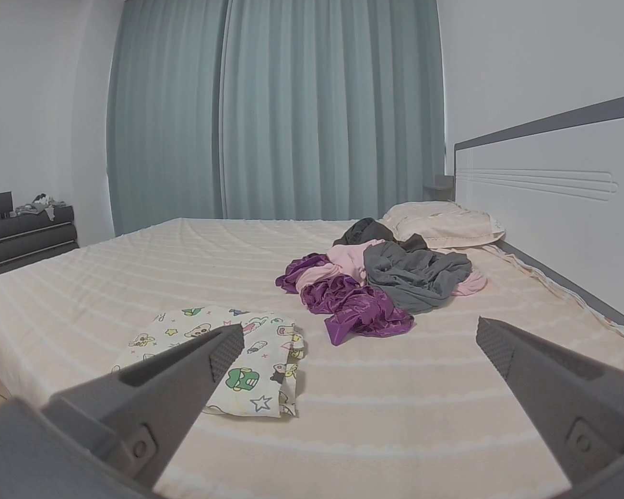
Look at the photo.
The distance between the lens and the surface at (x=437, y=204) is 124.7 centimeters.
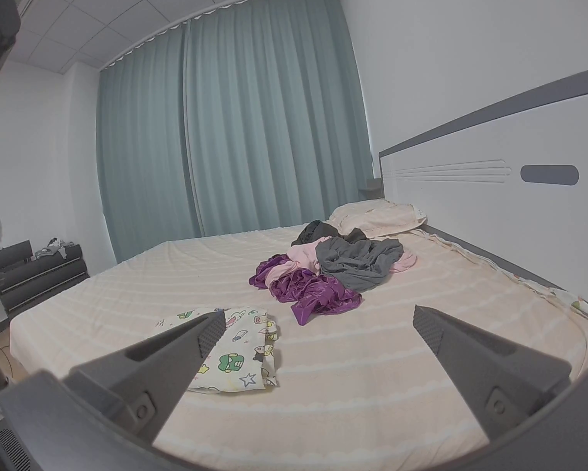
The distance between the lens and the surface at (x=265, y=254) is 98.2 centimeters.
